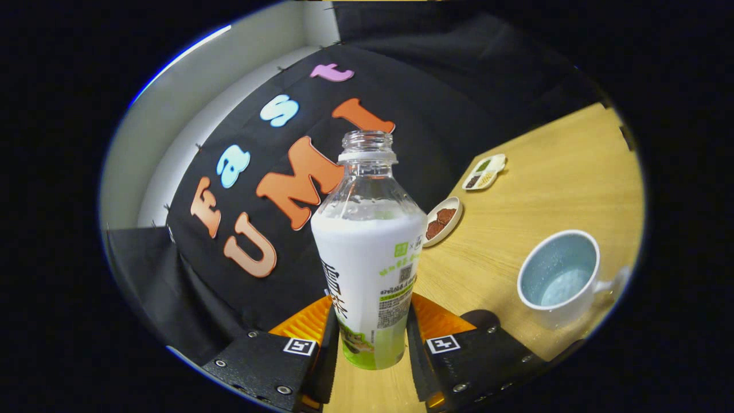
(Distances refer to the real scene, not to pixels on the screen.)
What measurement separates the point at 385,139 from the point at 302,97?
1061 millimetres

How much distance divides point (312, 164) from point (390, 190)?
745 millimetres

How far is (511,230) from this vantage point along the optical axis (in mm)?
268

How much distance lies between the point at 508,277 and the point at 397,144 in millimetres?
734

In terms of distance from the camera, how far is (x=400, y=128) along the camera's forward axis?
78.0 centimetres

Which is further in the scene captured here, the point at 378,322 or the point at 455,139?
the point at 455,139

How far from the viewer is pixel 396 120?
783mm

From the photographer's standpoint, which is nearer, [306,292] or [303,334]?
[303,334]

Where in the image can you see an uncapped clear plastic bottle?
[367,252]

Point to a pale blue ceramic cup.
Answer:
(559, 278)

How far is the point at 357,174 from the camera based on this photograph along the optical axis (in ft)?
0.30

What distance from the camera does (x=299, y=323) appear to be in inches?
3.56

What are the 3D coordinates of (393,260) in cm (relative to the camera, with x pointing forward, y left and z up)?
(8.1, -1.0, -2.4)

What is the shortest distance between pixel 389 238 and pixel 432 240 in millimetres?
428

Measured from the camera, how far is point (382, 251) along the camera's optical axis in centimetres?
7.8

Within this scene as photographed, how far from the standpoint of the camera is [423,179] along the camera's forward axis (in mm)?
764

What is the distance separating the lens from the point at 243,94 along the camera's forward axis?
0.86m

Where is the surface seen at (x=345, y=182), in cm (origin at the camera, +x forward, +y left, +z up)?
(9.3, 1.3, 1.8)

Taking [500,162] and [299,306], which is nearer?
[500,162]
